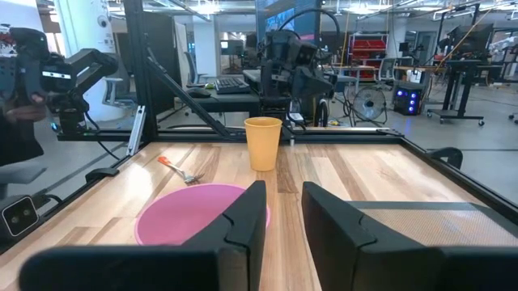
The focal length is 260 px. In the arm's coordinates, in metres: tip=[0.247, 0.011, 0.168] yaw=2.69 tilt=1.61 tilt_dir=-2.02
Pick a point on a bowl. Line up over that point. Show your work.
Bowl: pixel (195, 213)
Spot straight below the gripper: below the image
Gap right in the image ≈ -0.098 m
Gap up in the image ≈ 0.219 m
Image right, in the arm's axes = (cos(yaw), sin(yaw)) = (cos(2.69), sin(2.69)) = (-0.900, 0.436)
Image up, in the arm's axes = (-sin(yaw), cos(yaw)) = (-0.436, -0.900)
Move = gap right × image right + gap up × image up = -0.098 × (-0.900, 0.436) + 0.219 × (-0.436, -0.900) = (-0.007, -0.240) m
Target = tip + move = (0.247, 0.011) + (-0.007, -0.240) = (0.240, -0.229) m
Length of the move = √((-0.007)² + (-0.240)²) = 0.240 m
Already lined up (within 0.02 m)? 0.240 ≥ 0.02, so no
